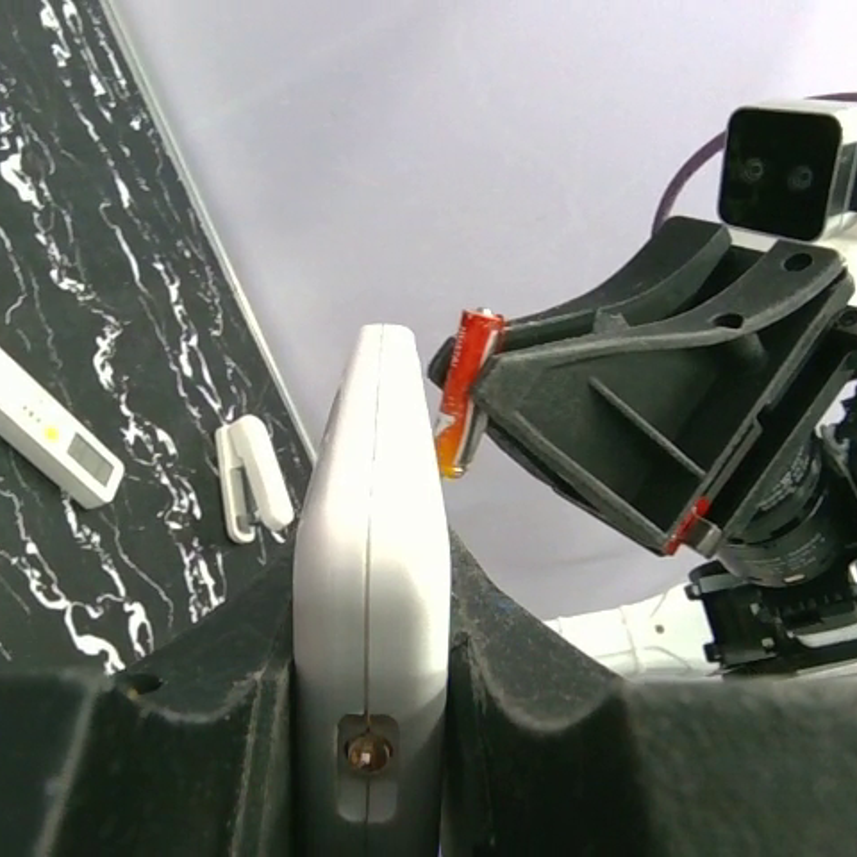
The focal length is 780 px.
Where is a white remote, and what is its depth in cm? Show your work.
Pixel: (16, 406)
Endpoints: (0, 433), (40, 386)
Apparent size = √((40 - 0)² + (433 - 386)²) = 62 px
Actual size ≈ 3.7 cm
Distance = focal length × actual size / apparent size = 780 × 3.7 / 62 = 46.5 cm
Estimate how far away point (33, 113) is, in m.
0.600
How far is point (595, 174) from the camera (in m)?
0.734
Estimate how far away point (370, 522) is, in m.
0.086
